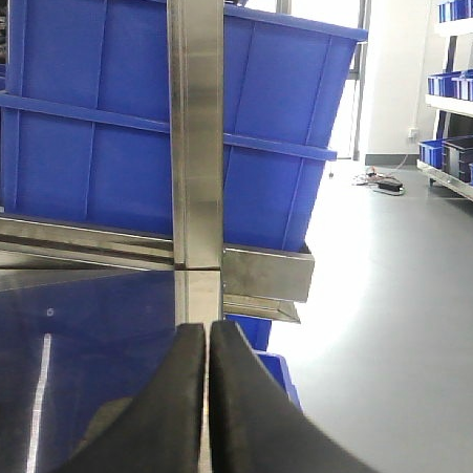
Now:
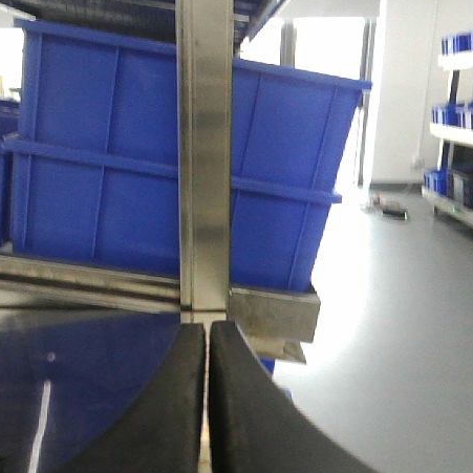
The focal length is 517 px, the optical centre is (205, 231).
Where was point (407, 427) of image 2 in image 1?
[401, 393]
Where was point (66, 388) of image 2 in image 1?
[60, 340]
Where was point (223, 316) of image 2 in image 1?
[217, 275]
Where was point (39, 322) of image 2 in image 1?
[31, 279]
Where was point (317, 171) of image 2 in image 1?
[312, 126]
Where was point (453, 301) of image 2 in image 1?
[448, 271]
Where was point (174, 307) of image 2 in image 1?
[168, 266]
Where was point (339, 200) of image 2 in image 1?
[334, 158]
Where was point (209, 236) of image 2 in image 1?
[202, 195]
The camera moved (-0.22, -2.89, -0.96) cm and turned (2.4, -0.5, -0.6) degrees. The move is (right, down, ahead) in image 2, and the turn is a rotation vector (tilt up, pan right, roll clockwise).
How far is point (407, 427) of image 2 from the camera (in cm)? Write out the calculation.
In image 1: (401, 393)
Lens distortion: small
With the camera's turn undone = (401, 393) rotated by (-2.4, 0.5, 0.6) degrees = (407, 420)
Shift in y = 420 − 427 = -7 px, too small to triangulate
Depth by eye ≈ 188.1 cm
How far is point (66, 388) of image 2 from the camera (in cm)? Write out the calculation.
In image 1: (60, 340)
Lens distortion: small
With the camera's turn undone = (60, 340) rotated by (-2.4, 0.5, 0.6) degrees = (62, 361)
Shift in y = 361 − 388 = -27 px
Pixels from centre = 361 − 231 = 130 px
Depth = (focal length × move down − pixels from centre × move ahead) / shift = (517 × (-2.89) − 130 × (-0.96)) / (-27) = (-1494.13 − (-124.8)) / (-27) = -1369.33 / (-27) = 50.7 cm
